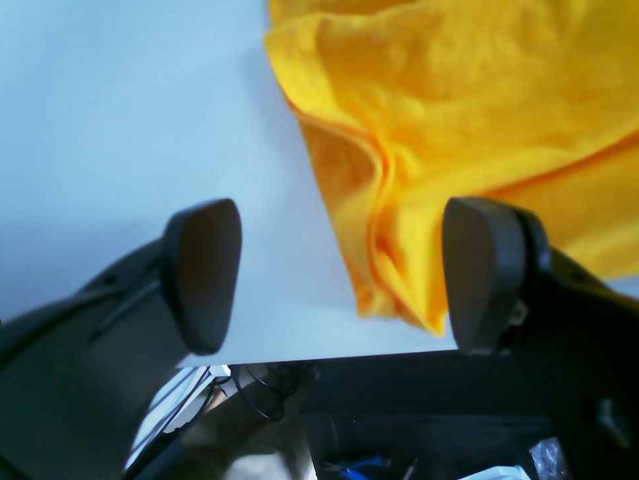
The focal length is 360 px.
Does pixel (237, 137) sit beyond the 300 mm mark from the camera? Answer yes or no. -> No.
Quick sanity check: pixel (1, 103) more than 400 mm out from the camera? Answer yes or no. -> No.
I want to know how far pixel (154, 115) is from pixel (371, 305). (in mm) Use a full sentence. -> The distance from pixel (154, 115) to pixel (371, 305) is 155 mm.
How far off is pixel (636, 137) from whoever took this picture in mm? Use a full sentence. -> In this image, the depth of pixel (636, 137) is roughly 128 mm.
